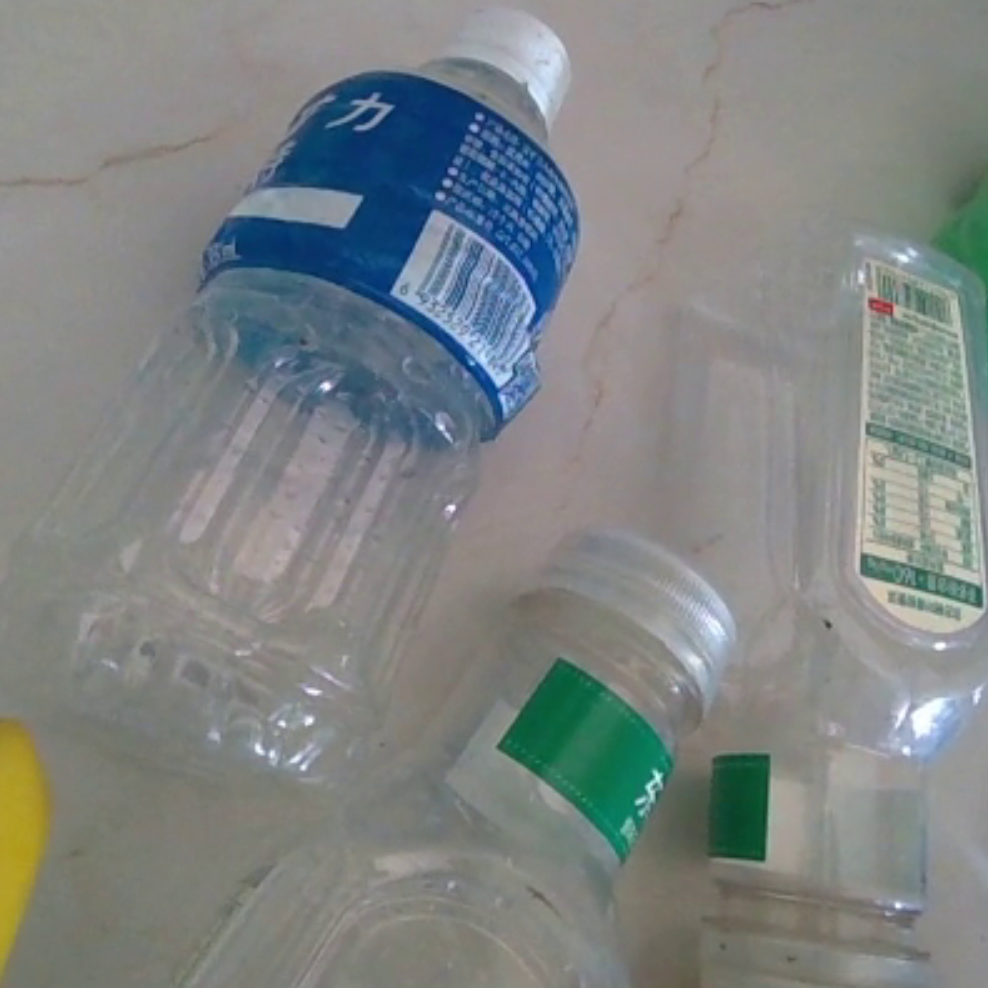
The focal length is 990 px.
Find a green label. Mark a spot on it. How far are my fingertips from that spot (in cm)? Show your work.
Where the fingertips would meet: at (533, 767), depth: about 9.4 cm
Green label: at (579, 739), depth: about 15.5 cm
Ahead = object depth - fingertip depth = 15.5 - 9.4 = 6.1 cm
Right of the fingertips: about 0.8 cm
Down from the fingertips: about 1.9 cm
Distance = sqrt(ahead^2 + right^2 + down^2) = sqrt(6.1^2 + 0.8^2 + 1.9^2) = 6.4 cm
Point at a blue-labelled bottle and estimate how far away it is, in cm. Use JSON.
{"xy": [441, 241], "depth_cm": 16.3}
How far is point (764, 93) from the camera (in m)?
0.301
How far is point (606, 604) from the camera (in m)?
0.169
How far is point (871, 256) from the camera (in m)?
0.208
